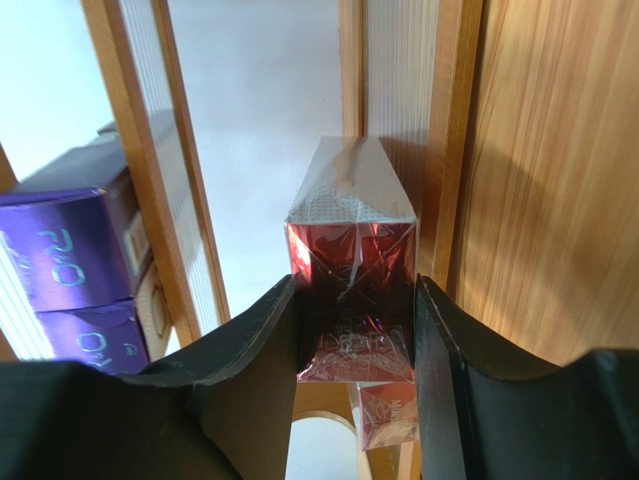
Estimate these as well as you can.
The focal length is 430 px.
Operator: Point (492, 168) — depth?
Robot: About 16.4 cm from the camera.
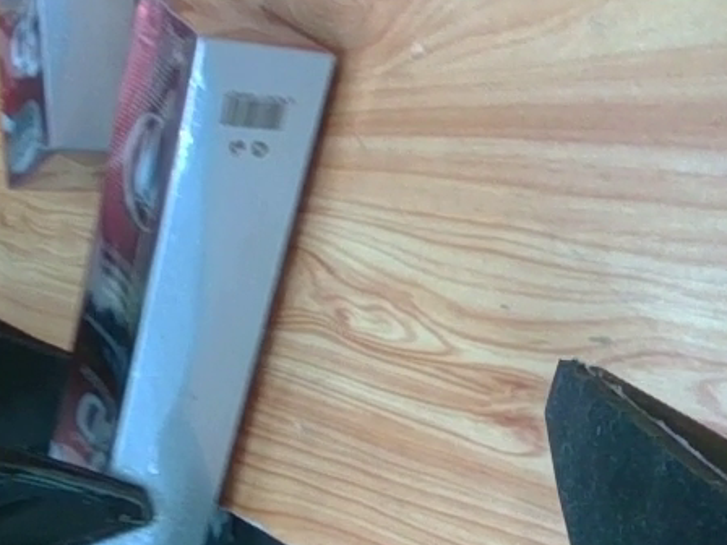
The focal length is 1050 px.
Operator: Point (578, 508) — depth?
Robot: About 14.0 cm from the camera.
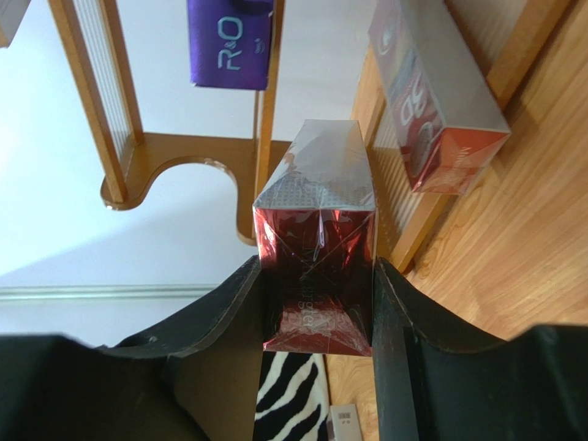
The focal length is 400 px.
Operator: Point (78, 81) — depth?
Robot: About 29.6 cm from the camera.
